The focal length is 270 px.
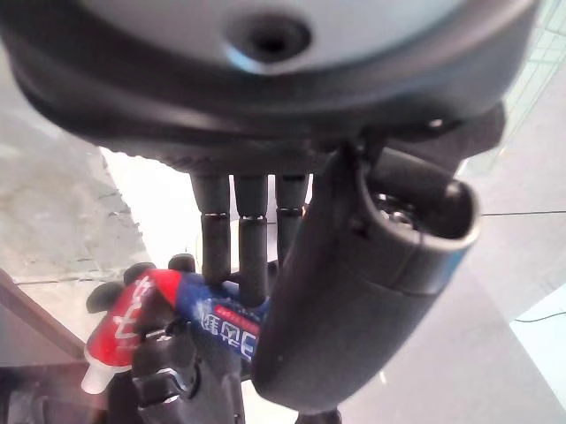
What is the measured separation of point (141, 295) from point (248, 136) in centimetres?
8.8

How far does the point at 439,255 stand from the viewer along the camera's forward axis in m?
0.051

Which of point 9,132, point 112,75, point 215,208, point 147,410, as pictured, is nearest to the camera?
point 112,75

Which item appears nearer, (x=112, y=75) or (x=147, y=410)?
(x=112, y=75)

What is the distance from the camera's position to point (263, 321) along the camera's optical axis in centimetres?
8.4

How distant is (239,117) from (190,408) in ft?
0.376

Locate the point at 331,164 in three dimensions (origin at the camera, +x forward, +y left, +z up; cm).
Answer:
(6.2, -1.1, 1.3)

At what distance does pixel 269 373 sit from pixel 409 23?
0.089 metres

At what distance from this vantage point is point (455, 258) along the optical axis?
0.170 ft

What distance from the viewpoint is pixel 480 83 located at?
4.6 centimetres

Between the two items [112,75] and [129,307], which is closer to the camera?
[112,75]

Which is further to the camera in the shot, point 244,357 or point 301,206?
point 301,206

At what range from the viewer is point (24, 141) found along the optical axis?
7.73 inches

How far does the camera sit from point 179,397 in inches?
4.02

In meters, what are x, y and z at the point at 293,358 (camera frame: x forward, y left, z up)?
(0.073, -0.002, -0.037)

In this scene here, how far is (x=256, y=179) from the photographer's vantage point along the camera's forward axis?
128 millimetres

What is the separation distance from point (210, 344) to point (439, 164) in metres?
0.118

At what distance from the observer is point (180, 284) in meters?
0.112

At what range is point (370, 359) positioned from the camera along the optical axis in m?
0.066

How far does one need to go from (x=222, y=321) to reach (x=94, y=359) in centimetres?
5.5

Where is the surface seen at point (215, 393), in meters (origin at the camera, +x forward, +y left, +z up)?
(0.126, 0.033, -0.081)

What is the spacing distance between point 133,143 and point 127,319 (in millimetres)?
82

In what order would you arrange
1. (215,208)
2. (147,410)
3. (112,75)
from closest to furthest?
(112,75) < (147,410) < (215,208)
